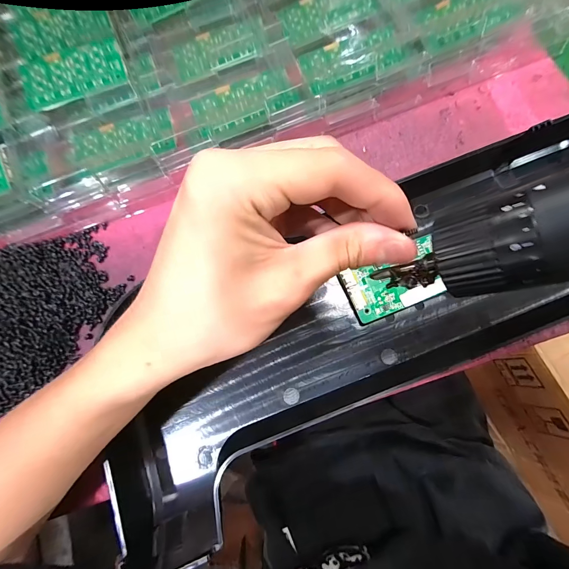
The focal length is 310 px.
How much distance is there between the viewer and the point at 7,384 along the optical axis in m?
0.248

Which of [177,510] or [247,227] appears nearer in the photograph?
[247,227]

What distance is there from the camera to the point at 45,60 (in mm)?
286

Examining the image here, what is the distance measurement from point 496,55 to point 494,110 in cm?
5.5

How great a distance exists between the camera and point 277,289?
0.389 feet

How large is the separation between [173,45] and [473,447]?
0.555m

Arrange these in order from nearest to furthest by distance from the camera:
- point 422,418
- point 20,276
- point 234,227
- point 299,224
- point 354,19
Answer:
point 234,227 < point 299,224 < point 20,276 < point 354,19 < point 422,418

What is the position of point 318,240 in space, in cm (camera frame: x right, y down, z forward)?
(1.4, -1.8, 12.5)

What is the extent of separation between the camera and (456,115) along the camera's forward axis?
29.4 centimetres

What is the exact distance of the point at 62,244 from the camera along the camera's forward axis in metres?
0.283

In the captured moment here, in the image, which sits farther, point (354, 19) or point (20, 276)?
point (354, 19)

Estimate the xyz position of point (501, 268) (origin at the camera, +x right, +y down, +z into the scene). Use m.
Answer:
(0.071, -0.005, 0.102)

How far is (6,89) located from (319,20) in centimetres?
30.5

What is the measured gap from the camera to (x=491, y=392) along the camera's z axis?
629 mm

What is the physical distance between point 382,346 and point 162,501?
20.0cm

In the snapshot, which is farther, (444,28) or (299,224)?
(444,28)

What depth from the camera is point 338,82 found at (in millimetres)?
288

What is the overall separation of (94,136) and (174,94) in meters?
0.084

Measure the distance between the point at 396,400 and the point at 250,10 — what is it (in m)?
0.474

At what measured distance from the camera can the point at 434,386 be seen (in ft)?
1.307

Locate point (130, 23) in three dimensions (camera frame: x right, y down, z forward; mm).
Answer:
(-152, -258, 306)

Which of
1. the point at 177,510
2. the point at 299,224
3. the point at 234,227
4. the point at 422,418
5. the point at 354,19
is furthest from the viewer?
the point at 422,418

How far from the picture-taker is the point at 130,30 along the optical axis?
30.5 centimetres
